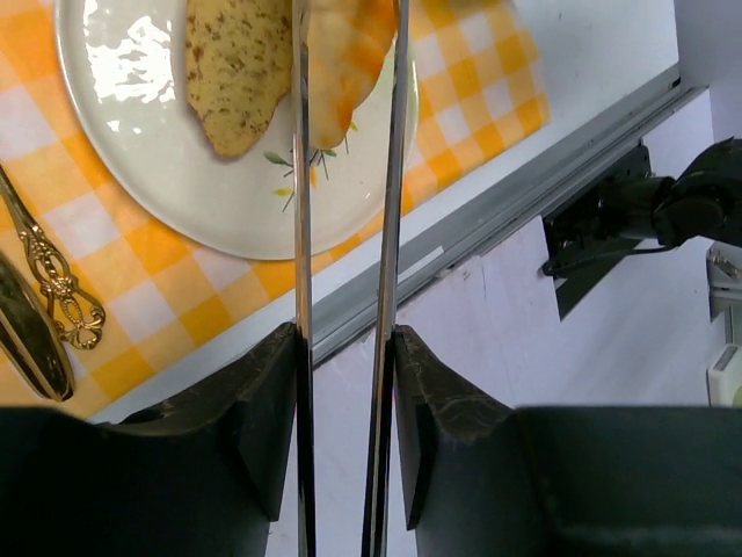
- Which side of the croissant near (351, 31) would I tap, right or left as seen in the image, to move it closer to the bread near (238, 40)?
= right
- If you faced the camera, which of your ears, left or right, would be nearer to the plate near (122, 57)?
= right
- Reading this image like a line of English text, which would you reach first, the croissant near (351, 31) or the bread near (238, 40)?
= the bread
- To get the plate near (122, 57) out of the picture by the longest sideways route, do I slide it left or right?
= right
